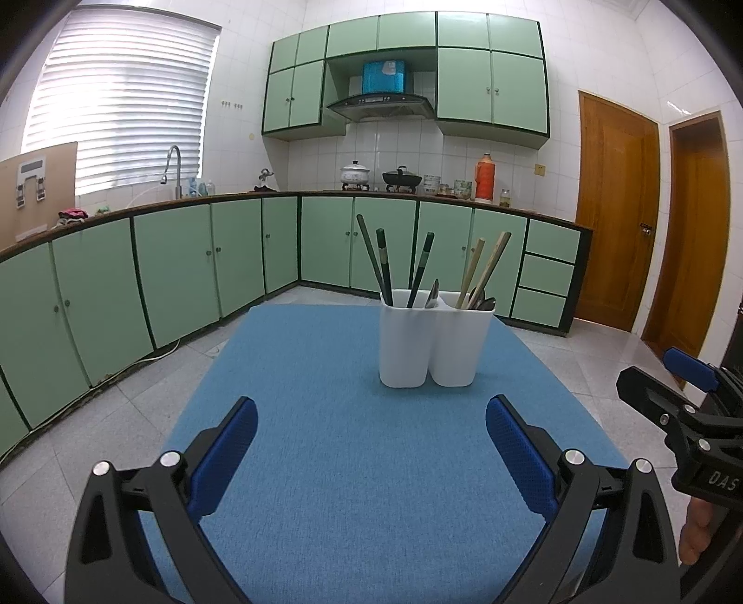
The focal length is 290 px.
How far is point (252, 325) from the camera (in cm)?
52.2
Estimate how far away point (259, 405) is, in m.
0.328
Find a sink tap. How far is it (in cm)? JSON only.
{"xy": [163, 179], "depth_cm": 115.2}
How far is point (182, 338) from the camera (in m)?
1.320
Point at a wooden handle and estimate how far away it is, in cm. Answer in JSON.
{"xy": [504, 238], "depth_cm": 36.8}
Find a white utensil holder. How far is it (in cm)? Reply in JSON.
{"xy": [406, 330], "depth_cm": 34.6}
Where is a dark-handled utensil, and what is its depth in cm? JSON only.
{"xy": [388, 296], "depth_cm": 34.2}
